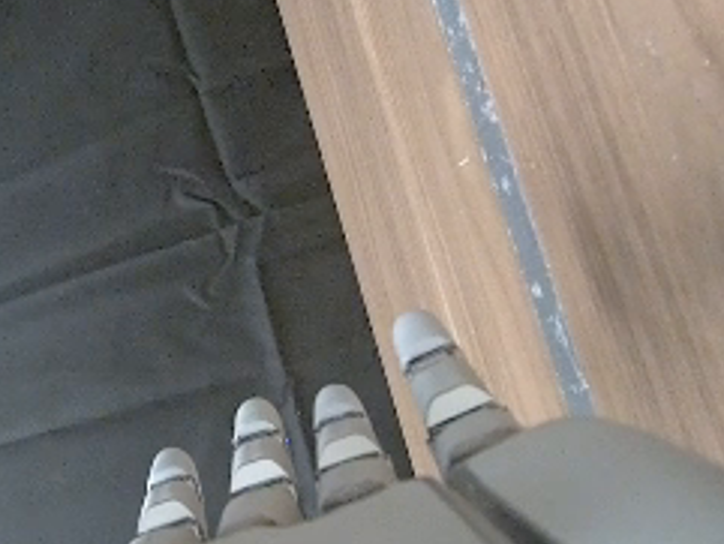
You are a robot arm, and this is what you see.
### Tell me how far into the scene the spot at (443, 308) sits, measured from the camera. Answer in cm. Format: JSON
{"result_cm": 37.3}

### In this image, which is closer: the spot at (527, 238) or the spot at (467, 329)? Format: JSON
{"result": "spot at (527, 238)"}

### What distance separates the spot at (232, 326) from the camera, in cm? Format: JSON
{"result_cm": 49.9}

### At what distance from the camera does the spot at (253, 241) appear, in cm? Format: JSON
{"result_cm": 51.9}

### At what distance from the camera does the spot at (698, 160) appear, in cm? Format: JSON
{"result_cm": 19.0}

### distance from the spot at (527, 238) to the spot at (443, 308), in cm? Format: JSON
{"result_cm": 10.5}

